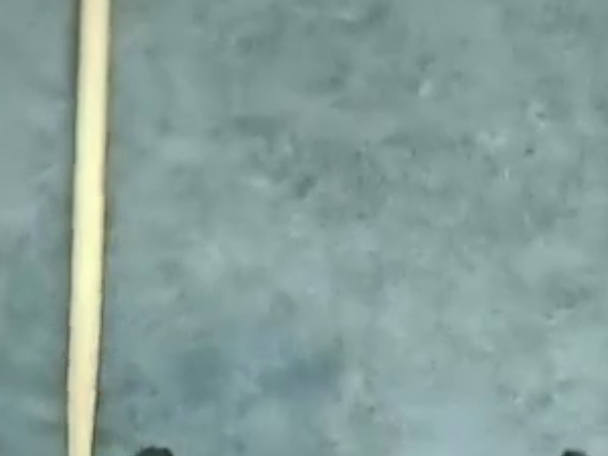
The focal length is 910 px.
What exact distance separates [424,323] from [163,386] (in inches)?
1.99

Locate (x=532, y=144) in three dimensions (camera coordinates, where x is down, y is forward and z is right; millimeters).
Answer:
(-16, 187, 45)

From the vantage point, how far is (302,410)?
0.548 feet

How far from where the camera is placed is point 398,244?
0.585 feet

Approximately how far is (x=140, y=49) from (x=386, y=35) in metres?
0.050

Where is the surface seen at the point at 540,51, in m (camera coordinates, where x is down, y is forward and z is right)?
(-0.035, 0.193, 0.048)

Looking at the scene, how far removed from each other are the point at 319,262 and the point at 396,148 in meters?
0.028

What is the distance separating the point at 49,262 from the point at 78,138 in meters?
0.025

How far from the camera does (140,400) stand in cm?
16.5

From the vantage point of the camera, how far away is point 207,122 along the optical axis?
0.596ft

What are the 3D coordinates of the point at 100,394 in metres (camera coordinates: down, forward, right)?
(0.031, 0.165, -0.037)

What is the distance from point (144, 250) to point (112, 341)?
1.9 centimetres

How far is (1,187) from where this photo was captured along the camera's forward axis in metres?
0.174

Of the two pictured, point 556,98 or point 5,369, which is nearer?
point 5,369

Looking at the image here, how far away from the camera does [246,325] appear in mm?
171

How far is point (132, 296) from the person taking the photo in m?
0.171

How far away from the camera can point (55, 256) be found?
0.172m

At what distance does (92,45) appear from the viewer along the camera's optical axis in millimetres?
182

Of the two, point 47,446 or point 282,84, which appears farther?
point 282,84
